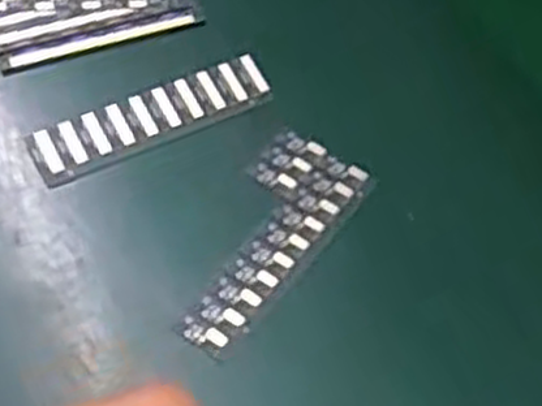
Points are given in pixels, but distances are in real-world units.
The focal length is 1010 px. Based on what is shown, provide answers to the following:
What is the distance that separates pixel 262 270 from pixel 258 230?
0.02 m

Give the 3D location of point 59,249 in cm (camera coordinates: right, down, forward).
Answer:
(-7.9, 1.7, 37.9)

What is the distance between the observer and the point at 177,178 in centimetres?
39.7

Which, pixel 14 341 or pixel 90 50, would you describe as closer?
pixel 14 341

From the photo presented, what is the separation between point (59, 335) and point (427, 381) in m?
0.13

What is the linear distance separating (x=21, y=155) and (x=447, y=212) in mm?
170

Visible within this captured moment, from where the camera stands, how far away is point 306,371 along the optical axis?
0.36 meters

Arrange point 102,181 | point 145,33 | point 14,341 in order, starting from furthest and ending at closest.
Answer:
1. point 145,33
2. point 102,181
3. point 14,341

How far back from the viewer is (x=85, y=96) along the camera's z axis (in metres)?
0.41

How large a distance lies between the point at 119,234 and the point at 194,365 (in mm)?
60

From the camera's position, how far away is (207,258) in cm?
37.6

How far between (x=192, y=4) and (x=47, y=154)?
3.92 inches

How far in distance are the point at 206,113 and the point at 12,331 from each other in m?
0.12

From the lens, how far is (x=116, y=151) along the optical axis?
0.41 m

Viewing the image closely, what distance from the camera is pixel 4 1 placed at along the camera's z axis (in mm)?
441

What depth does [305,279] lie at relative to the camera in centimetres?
37.6

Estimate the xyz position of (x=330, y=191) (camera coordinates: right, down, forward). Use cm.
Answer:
(2.3, -0.4, 39.7)

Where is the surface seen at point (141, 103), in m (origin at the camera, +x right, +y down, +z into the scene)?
(-0.053, -0.040, 0.413)

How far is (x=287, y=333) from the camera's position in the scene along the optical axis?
36.3 centimetres

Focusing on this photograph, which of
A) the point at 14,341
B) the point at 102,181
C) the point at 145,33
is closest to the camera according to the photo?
the point at 14,341

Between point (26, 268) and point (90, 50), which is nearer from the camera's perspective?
point (26, 268)

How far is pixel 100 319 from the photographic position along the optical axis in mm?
364
